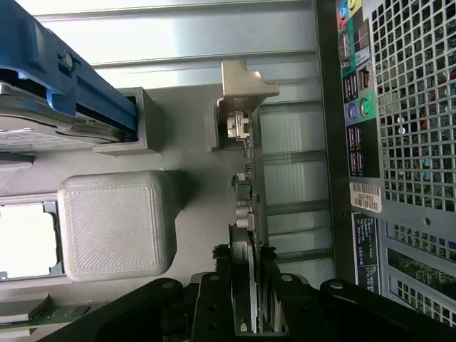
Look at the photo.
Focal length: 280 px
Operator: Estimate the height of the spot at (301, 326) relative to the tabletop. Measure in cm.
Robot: approx. 14.5 cm
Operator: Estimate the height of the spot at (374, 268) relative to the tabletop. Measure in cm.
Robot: approx. 1.6 cm
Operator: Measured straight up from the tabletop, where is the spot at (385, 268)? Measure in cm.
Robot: approx. 2.1 cm
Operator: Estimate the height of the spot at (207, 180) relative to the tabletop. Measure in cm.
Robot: approx. 0.0 cm
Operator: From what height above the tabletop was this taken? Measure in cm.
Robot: approx. 21.6 cm
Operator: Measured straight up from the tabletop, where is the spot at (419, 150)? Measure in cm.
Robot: approx. 8.7 cm
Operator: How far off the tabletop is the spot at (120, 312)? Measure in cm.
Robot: approx. 13.2 cm
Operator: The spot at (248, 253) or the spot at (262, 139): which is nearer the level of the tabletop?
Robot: the spot at (262, 139)
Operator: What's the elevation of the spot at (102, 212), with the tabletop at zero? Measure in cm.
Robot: approx. 14.2 cm
